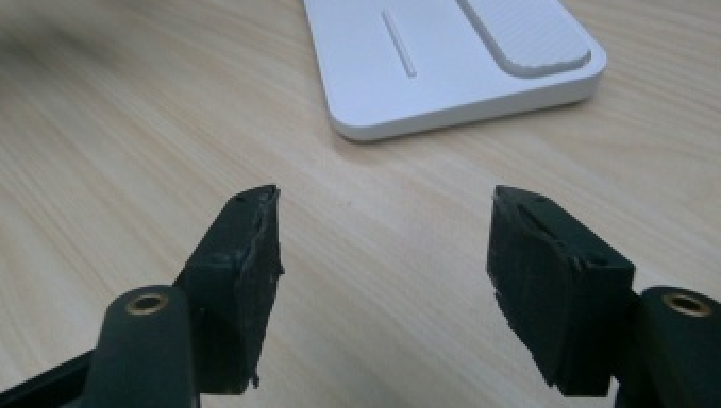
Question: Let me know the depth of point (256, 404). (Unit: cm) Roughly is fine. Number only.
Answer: 14

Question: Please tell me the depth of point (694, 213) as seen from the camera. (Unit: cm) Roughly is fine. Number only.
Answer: 17

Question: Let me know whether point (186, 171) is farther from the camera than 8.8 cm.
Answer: Yes

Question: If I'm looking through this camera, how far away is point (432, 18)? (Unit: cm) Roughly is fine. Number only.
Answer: 23

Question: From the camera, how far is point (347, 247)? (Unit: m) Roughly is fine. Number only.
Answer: 0.17

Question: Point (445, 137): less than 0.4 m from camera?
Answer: Yes

